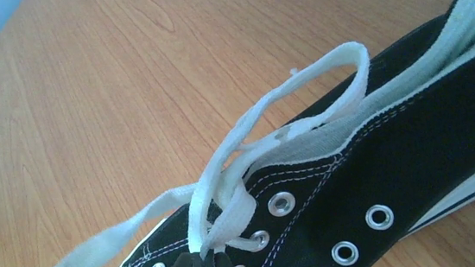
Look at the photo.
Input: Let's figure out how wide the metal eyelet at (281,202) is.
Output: 1.0 centimetres.
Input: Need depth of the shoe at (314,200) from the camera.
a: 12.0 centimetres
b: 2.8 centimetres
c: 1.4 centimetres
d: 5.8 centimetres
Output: a
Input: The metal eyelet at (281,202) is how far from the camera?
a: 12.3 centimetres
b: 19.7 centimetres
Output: a
